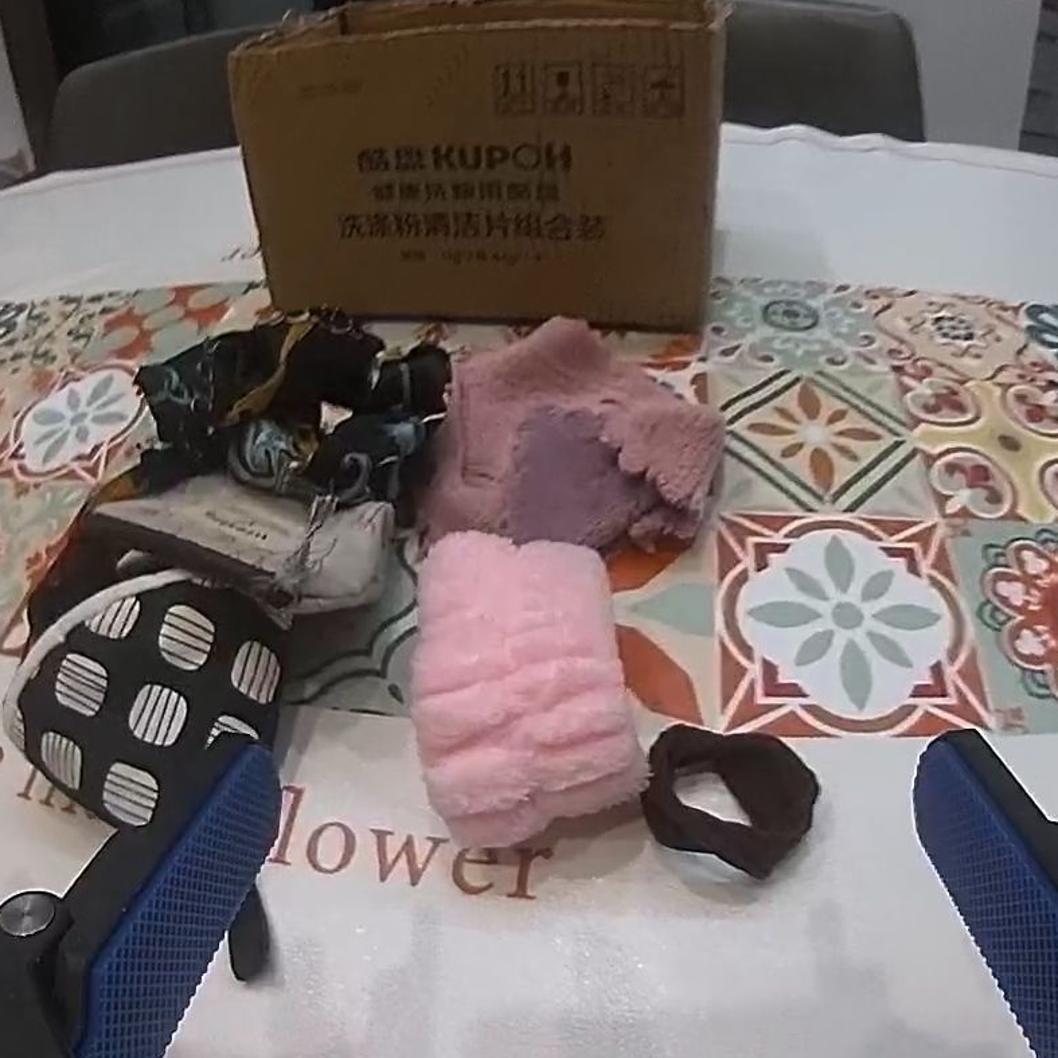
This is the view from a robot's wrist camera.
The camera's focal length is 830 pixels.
Q: With x set to the fluffy pink roll seen at (519, 697)'s center column, would img[:, x:] contain the patterned table runner seen at (1042, 515)'s center?
A: yes
Q: Using only one horizontal arrow key, which one, left or right, walks a crosshair from the fluffy pink roll seen at (519, 697) onto the patterned table runner seen at (1042, 515)?
A: right
